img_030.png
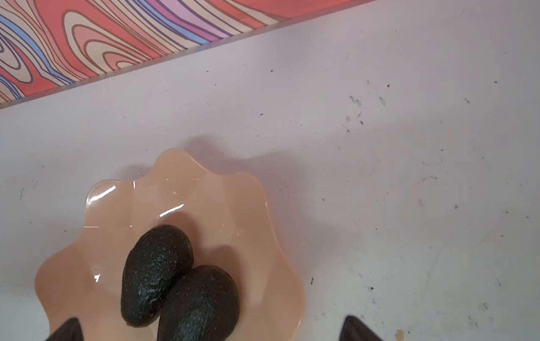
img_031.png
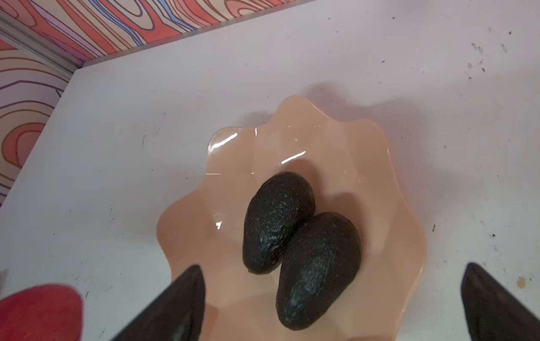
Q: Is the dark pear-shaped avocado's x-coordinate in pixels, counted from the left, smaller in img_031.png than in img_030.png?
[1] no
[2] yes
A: [1]
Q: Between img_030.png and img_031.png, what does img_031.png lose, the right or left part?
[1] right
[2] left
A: [1]
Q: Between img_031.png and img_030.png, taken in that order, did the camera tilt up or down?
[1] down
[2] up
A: [2]
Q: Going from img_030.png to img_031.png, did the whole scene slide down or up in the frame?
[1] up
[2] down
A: [1]
